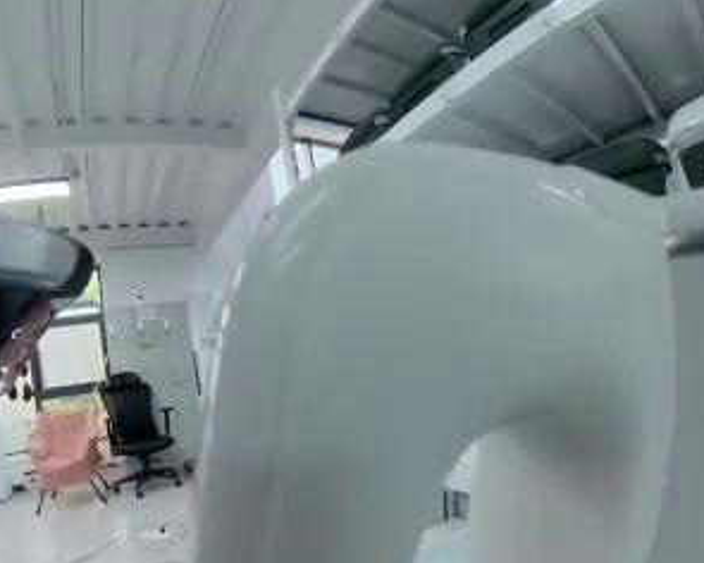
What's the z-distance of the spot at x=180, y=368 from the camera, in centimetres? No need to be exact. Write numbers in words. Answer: Three hundred thirty-eight centimetres
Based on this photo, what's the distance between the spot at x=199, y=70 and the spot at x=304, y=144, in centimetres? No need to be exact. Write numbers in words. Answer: Three hundred twenty-nine centimetres
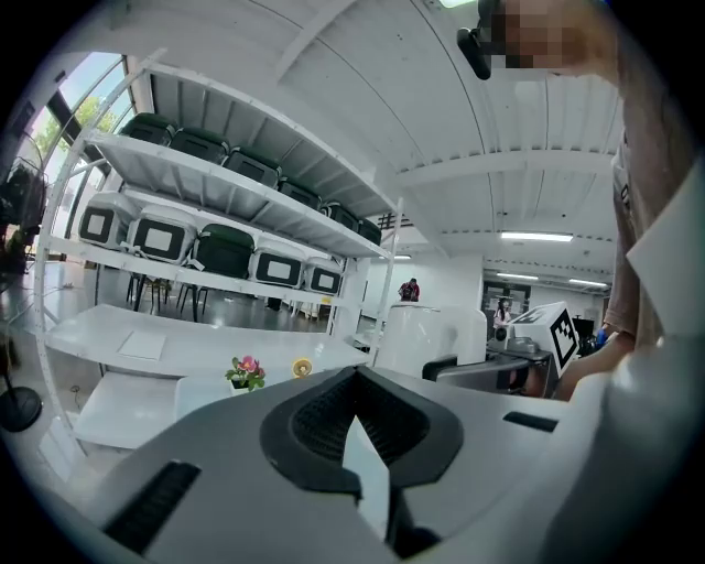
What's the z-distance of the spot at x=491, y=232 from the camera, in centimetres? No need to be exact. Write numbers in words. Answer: Two hundred ninety-three centimetres
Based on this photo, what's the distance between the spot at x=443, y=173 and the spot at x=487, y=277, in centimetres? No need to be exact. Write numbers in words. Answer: Five hundred four centimetres
